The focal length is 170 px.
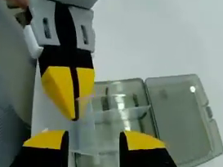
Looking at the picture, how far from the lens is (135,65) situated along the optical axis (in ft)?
1.159

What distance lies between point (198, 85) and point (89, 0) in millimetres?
248

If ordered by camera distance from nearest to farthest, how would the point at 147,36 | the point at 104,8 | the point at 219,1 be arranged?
1. the point at 147,36
2. the point at 104,8
3. the point at 219,1

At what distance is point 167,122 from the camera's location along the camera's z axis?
0.265 meters

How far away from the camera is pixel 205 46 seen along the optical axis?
0.397m

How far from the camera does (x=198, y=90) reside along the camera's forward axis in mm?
297

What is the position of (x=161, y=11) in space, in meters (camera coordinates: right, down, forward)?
(0.150, -0.204, 0.459)

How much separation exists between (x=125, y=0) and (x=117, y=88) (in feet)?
1.040

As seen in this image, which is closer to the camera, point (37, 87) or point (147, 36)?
point (37, 87)

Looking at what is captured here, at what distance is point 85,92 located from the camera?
15.6cm

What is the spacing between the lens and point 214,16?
18.66 inches

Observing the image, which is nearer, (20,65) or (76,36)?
(76,36)

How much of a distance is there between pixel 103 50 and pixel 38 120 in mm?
198

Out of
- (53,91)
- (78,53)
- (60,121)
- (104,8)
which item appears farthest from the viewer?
(104,8)

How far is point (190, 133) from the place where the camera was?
258mm

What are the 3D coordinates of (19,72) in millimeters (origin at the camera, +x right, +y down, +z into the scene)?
(-184, -18, 311)

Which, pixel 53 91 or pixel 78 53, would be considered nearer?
pixel 53 91

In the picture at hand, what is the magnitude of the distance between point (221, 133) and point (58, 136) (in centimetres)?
31.8

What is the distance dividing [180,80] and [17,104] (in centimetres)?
31.1

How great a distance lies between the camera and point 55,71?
0.141 metres

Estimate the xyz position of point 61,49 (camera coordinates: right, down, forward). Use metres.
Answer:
(-0.047, -0.032, 0.156)

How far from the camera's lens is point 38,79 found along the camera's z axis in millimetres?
321

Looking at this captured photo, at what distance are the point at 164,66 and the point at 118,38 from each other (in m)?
0.124
